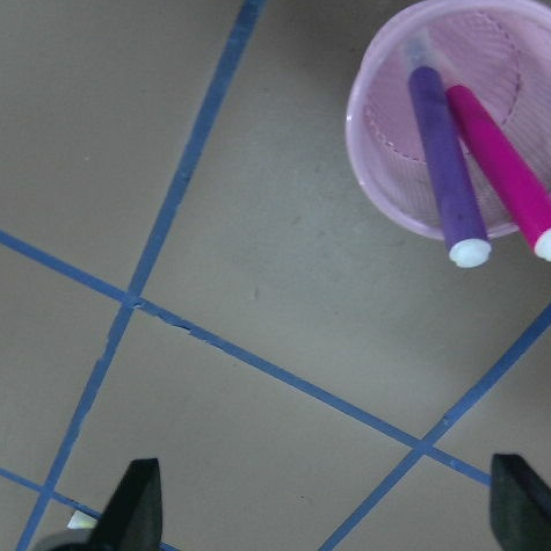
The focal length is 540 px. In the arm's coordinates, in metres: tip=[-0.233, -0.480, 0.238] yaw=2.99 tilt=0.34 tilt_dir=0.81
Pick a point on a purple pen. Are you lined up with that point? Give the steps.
Purple pen: at (442, 158)
Spot straight below the gripper: (365, 229)
Error right in the image ≈ 0.038 m
Error up in the image ≈ 0.070 m
Image right, in the arm's axes = (cos(yaw), sin(yaw)) = (cos(2.99), sin(2.99)) = (-0.989, 0.151)
Image up, in the arm's axes = (-sin(yaw), cos(yaw)) = (-0.151, -0.989)
Move = error right × image right + error up × image up = 0.038 × (-0.989, 0.151) + 0.070 × (-0.151, -0.989) = (-0.048, -0.063) m
Target = tip + move = (-0.233, -0.480) + (-0.048, -0.063) = (-0.281, -0.543) m
Length of the move = √((-0.048)² + (-0.063)²) = 0.079 m
Lined up (within 0.02 m)? 0.079 ≥ 0.02, so no
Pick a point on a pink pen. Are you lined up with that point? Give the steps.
Pink pen: at (504, 167)
Spot straight below the gripper: (365, 229)
Error right in the image ≈ 0.066 m
Error up in the image ≈ 0.067 m
Image right, in the arm's axes = (cos(yaw), sin(yaw)) = (cos(2.99), sin(2.99)) = (-0.989, 0.151)
Image up, in the arm's axes = (-sin(yaw), cos(yaw)) = (-0.151, -0.989)
Move = error right × image right + error up × image up = 0.066 × (-0.989, 0.151) + 0.067 × (-0.151, -0.989) = (-0.075, -0.056) m
Target = tip + move = (-0.233, -0.480) + (-0.075, -0.056) = (-0.308, -0.536) m
Length of the move = √((-0.075)² + (-0.056)²) = 0.094 m
Lined up (within 0.02 m)? 0.094 ≥ 0.02, so no
